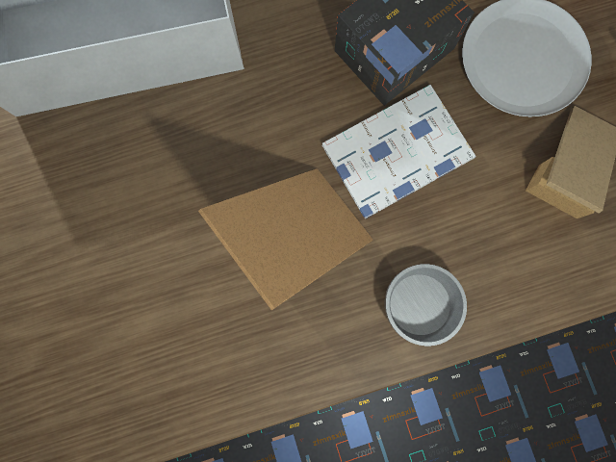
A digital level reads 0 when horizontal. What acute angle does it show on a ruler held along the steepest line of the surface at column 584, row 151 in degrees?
23
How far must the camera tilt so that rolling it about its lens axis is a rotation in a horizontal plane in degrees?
9
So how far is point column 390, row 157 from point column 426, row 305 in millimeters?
208
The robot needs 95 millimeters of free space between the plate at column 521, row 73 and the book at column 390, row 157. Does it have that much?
no
